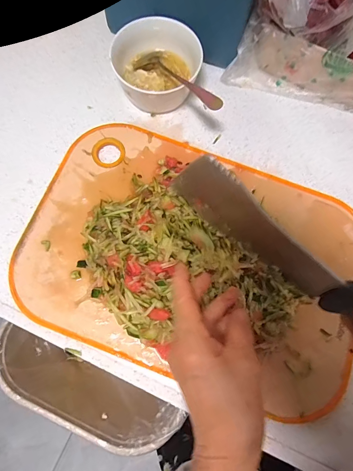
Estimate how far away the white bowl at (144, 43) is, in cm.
41.9
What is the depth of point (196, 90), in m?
0.384
